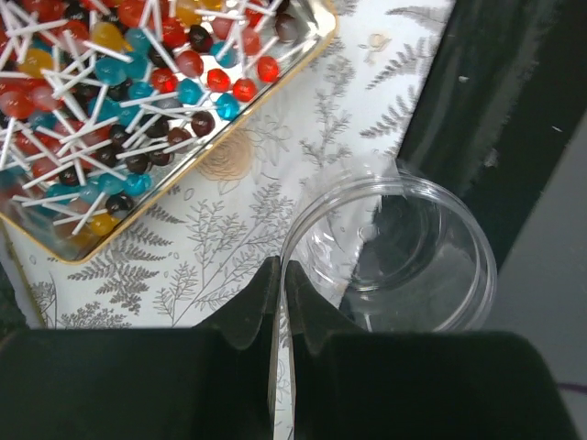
farther from lens, the point at (312, 69) or the point at (233, 303): the point at (312, 69)
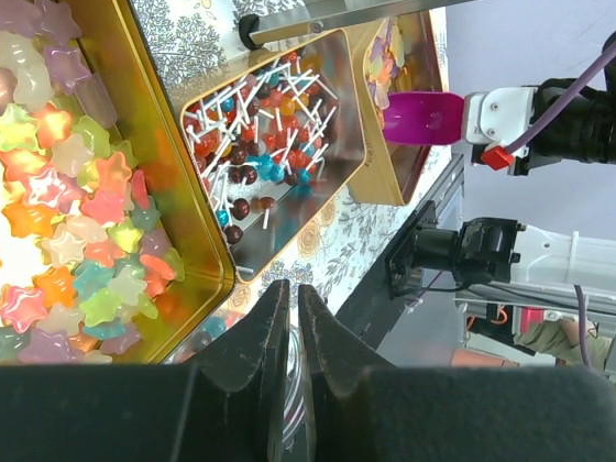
farther from lens, the point at (468, 132) or the point at (604, 264): the point at (604, 264)
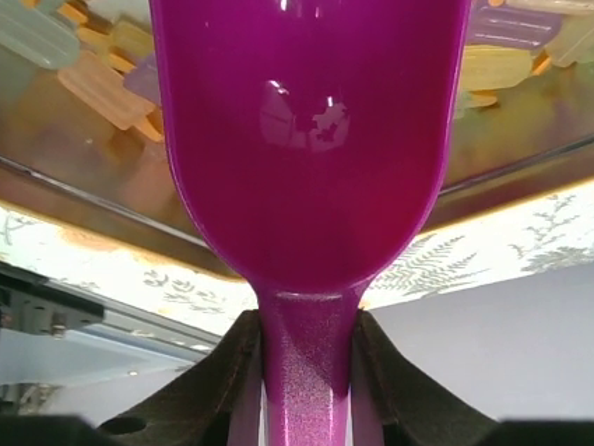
farther from lens, the point at (120, 346) or the point at (308, 209): the point at (120, 346)
